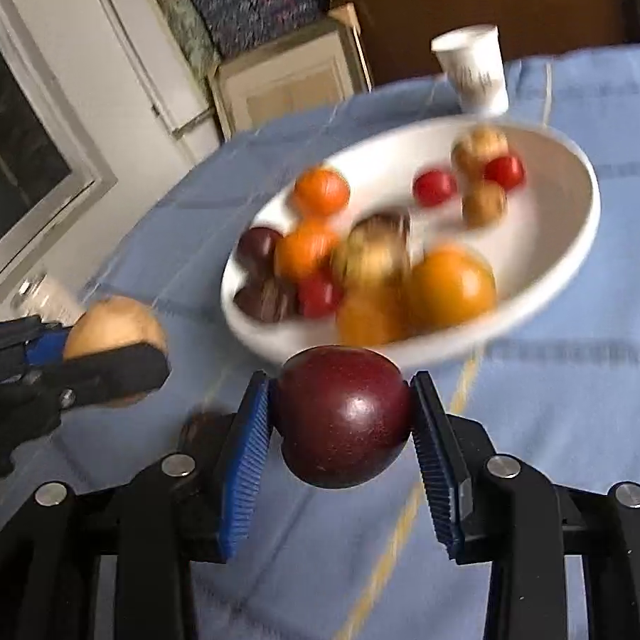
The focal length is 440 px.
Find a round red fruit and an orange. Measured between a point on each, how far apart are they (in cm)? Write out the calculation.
Round red fruit: pixel (436, 184), depth ≈ 29.7 cm
Orange: pixel (322, 194), depth ≈ 34.1 cm
Offset in the image plane ≈ 8.2 cm
Depth offset = 34.1 - 29.7 = 4.4 cm
Straight-line distance = √(offset in the image plane² + depth offset²) = √(8.2² + 4.4²) = 9.3 cm
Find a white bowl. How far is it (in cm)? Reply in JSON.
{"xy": [543, 239], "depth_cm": 24.1}
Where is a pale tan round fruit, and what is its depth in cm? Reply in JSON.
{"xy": [483, 142], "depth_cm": 30.1}
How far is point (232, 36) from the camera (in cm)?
150.8
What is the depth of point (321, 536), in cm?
17.0
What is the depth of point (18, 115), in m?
1.085
